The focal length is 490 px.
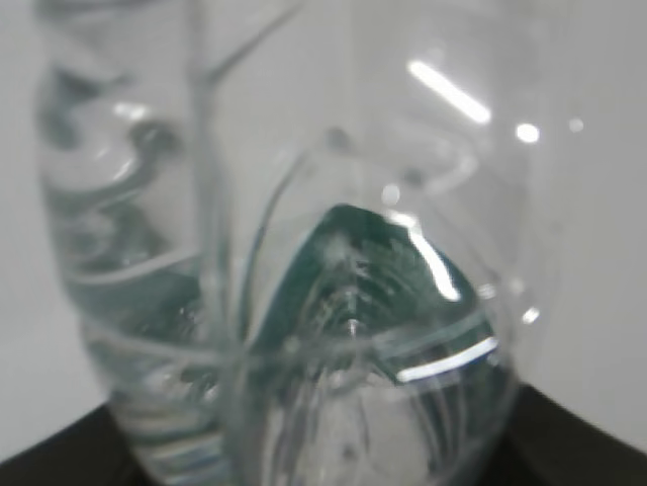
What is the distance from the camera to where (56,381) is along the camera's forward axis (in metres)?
0.268

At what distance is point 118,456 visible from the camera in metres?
0.065

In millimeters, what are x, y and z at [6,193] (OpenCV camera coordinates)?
(-166, -16, 259)

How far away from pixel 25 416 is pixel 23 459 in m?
0.242

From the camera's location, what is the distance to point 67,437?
70 mm

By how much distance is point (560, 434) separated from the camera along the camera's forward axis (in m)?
0.070

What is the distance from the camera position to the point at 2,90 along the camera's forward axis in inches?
10.17

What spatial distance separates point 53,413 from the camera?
0.265 m

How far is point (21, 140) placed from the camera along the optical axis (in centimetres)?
26.6

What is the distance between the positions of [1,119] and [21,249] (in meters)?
0.068

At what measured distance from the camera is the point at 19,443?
26.0 centimetres

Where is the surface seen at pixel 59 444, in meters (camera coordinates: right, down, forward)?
(-0.036, 0.030, 0.068)

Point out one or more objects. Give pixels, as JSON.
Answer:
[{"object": "clear ribbed bottle", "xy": [304, 305]}]

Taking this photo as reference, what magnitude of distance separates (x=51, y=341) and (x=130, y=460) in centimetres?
24.5
